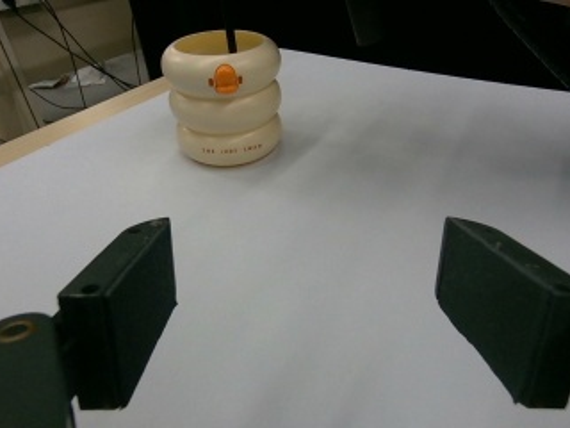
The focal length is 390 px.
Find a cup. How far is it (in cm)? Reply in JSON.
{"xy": [225, 93], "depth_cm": 30.4}
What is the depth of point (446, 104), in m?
0.462
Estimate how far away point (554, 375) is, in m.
0.070
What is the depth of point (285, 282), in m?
0.249
